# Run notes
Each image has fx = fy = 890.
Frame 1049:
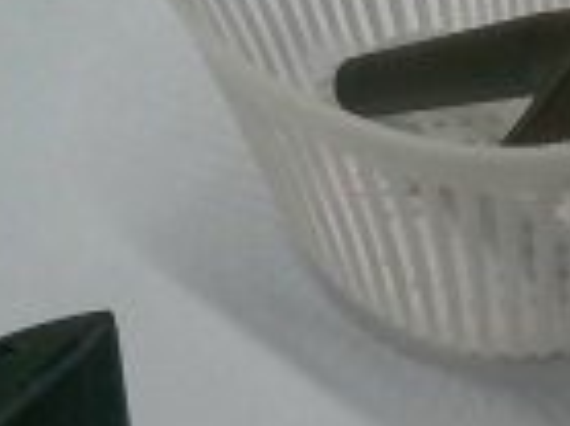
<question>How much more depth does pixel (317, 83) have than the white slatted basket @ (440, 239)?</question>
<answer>approximately 0.097 meters</answer>
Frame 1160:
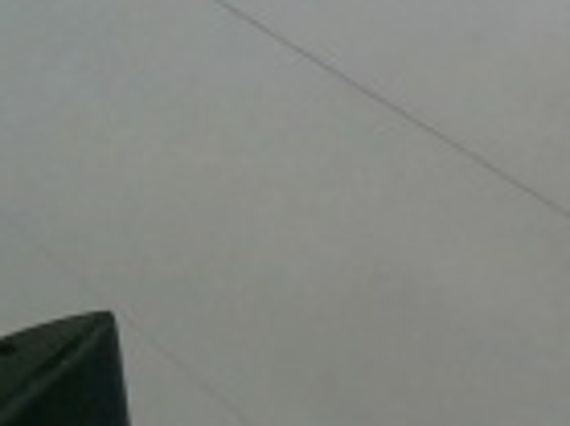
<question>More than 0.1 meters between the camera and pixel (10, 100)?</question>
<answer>yes</answer>
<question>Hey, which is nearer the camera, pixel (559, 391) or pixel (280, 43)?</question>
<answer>pixel (559, 391)</answer>
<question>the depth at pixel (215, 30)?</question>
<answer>approximately 0.290 meters</answer>
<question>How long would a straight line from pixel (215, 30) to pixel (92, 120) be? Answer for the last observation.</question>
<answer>approximately 0.046 meters</answer>
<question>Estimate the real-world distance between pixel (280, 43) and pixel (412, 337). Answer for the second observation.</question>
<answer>approximately 0.108 meters</answer>
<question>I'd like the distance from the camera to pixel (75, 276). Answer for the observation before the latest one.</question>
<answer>approximately 0.282 meters</answer>
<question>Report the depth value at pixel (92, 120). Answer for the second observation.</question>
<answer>approximately 0.280 meters</answer>
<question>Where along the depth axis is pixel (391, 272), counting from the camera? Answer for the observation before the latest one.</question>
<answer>approximately 0.206 meters</answer>
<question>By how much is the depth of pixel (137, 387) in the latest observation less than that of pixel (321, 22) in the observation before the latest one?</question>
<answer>0.042 meters</answer>
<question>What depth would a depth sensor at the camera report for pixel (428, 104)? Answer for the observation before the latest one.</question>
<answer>approximately 0.239 meters</answer>
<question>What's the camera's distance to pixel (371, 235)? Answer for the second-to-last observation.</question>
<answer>approximately 0.199 meters</answer>
